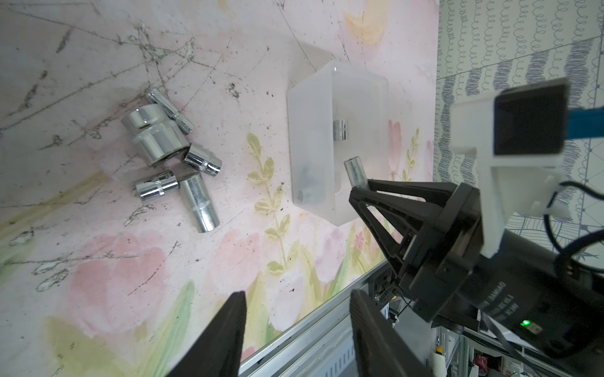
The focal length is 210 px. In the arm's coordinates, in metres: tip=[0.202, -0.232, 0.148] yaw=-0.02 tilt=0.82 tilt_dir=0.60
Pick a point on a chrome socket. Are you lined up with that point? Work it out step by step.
Chrome socket: at (193, 190)
Spot straight below the gripper: (203, 239)
Error right in the image: about -0.012 m
Error up in the image: about 0.044 m
Image right, in the arm's axes = (cos(yaw), sin(yaw)) = (cos(-0.02), sin(-0.02)) = (1.000, -0.020)
Image up, in the arm's axes = (-sin(yaw), cos(yaw)) = (0.020, 1.000)
Move = error right * image right + error up * image up = -0.012 * (1.000, -0.020) + 0.044 * (0.020, 1.000) = (-0.011, 0.044) m
Target = tip + move = (0.202, -0.232) + (-0.011, 0.044) = (0.191, -0.188) m
Length of the move = sqrt((-0.011)^2 + 0.044^2) = 0.045 m
Lined up (within 0.02 m)? 0.045 >= 0.02, so no
